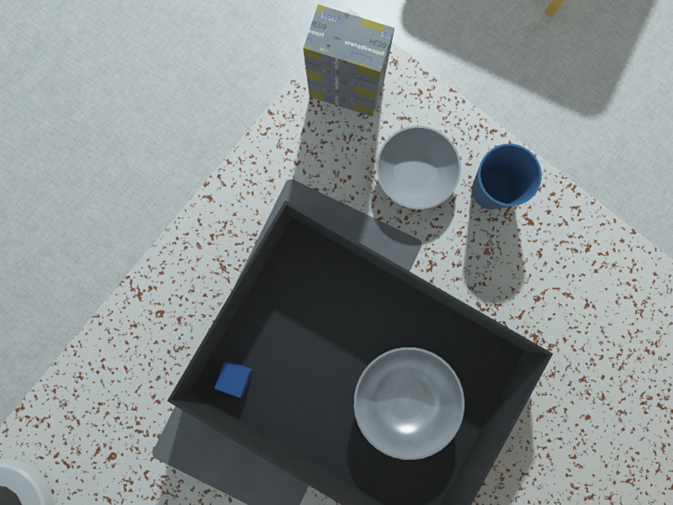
- Looking at this photo, would you say the box @ (x=347, y=59) is nearer to the camera than the spot at pixel (x=253, y=367)? Answer yes or no.
- Yes
- What's the range from the camera to the cup @ (x=506, y=177)?
- The camera is 1.014 m from the cup @ (x=506, y=177).
- Between the spot at pixel (x=310, y=221) and the spot at pixel (x=13, y=369), which is at greater depth?
- The spot at pixel (x=13, y=369), I'd say.
